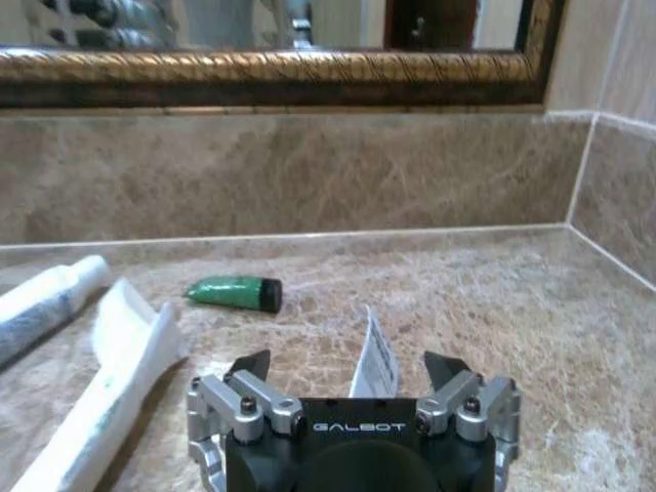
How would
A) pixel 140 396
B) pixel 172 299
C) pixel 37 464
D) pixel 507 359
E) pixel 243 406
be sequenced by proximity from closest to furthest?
pixel 243 406 < pixel 37 464 < pixel 140 396 < pixel 507 359 < pixel 172 299

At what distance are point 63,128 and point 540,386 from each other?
1.787 feet

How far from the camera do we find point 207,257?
0.42 meters

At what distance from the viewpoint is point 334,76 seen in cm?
39.6

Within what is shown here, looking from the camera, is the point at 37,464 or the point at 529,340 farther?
the point at 529,340

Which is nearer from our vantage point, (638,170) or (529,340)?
(529,340)

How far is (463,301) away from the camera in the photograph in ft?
1.18

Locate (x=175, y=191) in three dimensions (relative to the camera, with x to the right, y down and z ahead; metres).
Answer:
(-0.203, -0.060, 0.428)

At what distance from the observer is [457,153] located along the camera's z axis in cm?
44.8

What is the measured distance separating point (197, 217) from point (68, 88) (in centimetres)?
17.4

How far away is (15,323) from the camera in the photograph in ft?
0.92

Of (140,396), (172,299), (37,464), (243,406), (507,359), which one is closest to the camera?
(243,406)

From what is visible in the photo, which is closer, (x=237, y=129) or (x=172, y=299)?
(x=172, y=299)

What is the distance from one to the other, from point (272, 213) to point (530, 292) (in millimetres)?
322

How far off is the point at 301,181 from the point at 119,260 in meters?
0.24

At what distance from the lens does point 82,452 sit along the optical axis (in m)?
0.19

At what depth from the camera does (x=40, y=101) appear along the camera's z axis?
1.252 ft

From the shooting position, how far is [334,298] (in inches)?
14.20

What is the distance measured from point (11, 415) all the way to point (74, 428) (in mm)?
97

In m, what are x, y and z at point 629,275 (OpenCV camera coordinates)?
(0.359, 0.020, 0.401)

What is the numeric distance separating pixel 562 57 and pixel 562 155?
0.315 feet

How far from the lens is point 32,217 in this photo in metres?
0.42

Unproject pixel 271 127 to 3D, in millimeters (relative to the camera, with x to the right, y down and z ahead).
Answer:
(-77, -118, 416)
